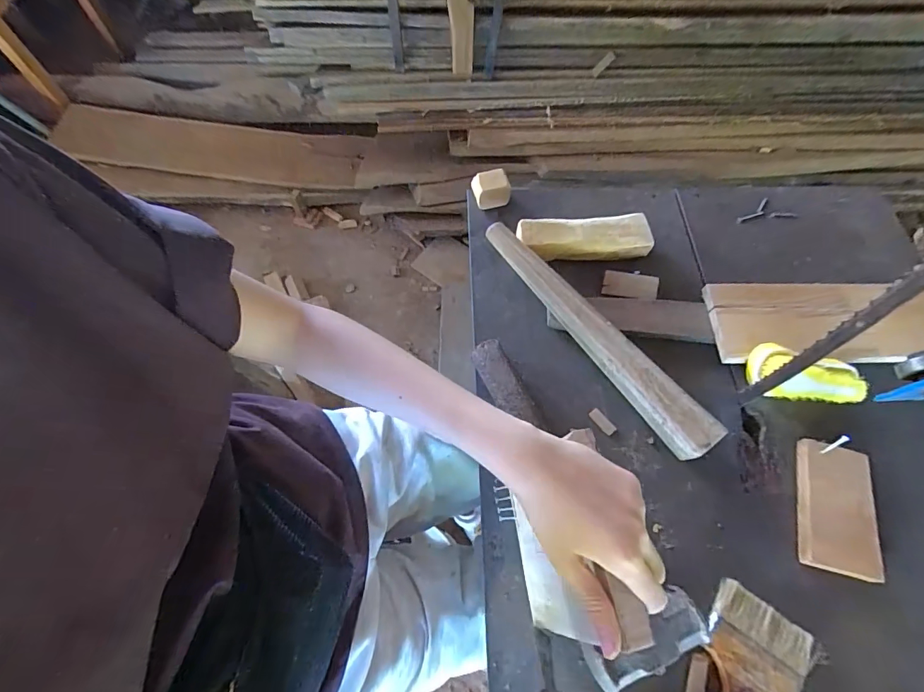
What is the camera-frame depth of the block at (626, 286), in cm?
58.3
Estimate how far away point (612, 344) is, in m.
0.508
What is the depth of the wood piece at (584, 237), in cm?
59.6
